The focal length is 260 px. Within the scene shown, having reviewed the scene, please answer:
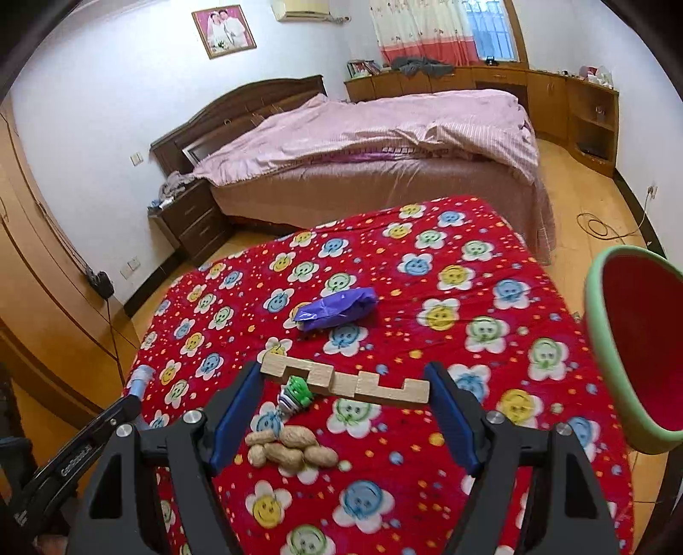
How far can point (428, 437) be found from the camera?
0.508 feet

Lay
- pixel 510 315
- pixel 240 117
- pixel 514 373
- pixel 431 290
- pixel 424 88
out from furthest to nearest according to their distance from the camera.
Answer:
pixel 424 88, pixel 240 117, pixel 431 290, pixel 510 315, pixel 514 373

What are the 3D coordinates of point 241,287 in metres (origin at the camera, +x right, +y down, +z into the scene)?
(-0.140, -0.012, 0.345)

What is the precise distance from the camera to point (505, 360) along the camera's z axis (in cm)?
17.2

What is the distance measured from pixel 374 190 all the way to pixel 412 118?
0.519 meters

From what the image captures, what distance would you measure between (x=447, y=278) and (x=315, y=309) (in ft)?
0.438

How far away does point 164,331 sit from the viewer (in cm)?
33.8

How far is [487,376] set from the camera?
0.170 meters

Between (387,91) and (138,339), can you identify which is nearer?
(138,339)

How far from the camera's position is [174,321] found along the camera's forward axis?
34.5 cm

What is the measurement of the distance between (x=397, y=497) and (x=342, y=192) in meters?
1.005

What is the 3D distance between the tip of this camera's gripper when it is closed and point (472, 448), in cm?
7.7

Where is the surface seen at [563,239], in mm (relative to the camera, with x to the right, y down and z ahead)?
(1070, -278, 909)

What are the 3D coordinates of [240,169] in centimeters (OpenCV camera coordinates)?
(-61.1, -76.5, 136.3)

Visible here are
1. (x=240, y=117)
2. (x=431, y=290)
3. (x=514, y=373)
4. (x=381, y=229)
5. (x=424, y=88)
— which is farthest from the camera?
(x=424, y=88)

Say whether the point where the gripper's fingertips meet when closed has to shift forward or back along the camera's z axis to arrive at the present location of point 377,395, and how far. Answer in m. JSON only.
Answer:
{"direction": "back", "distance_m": 0.025}

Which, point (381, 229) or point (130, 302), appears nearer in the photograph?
point (381, 229)

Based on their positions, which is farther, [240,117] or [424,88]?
[424,88]

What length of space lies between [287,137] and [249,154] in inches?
10.75

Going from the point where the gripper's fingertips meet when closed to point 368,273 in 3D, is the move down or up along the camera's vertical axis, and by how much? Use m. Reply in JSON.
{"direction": "up", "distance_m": 0.062}

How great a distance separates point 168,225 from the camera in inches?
55.68

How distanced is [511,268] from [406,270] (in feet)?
0.373

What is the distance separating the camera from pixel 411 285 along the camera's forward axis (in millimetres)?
257

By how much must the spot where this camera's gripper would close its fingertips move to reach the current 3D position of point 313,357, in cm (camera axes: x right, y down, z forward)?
(-2.7, 1.9, 10.2)

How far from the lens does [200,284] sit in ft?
1.279

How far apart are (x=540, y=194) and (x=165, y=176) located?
2.262 meters

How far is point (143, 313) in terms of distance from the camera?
1560 mm
